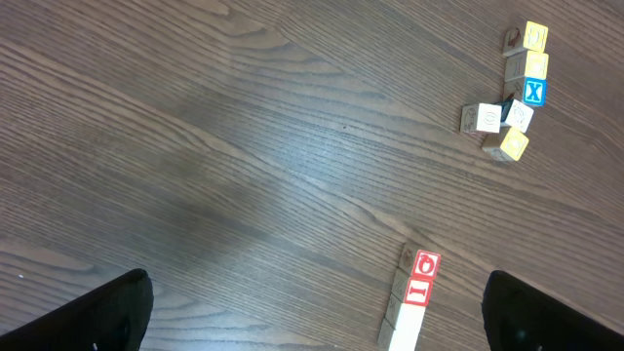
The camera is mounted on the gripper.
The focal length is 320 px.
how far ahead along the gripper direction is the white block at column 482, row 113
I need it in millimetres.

The along-axis distance from the fingertips to the white block at column 482, row 113 works out to 274 millimetres.

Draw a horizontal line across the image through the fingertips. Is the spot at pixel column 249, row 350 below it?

Yes.

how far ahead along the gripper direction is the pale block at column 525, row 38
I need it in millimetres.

The along-axis distance from the fingertips to the pale block at column 525, row 38 works out to 319 millimetres.

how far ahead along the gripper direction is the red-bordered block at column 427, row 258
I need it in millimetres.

The along-axis distance from the fingertips to the red-bordered block at column 427, row 258 works out to 200 millimetres.

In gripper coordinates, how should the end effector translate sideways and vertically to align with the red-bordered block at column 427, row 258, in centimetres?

Aligning the claw with the red-bordered block at column 427, row 258 in the gripper's own frame takes 12.4 centimetres to the right and 16.1 centimetres down.

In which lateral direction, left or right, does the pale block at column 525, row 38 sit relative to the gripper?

The pale block at column 525, row 38 is positioned to the gripper's right.

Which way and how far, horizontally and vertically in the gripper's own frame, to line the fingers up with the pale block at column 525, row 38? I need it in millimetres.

To center the pale block at column 525, row 38 on the tool axis, the gripper moves 240 millimetres to the right and 56 millimetres up.

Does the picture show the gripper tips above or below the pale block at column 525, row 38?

The gripper tips appear below the pale block at column 525, row 38 in the picture.

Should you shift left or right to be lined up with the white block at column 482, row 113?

Compared with the jaws, the white block at column 482, row 113 is off to the right.

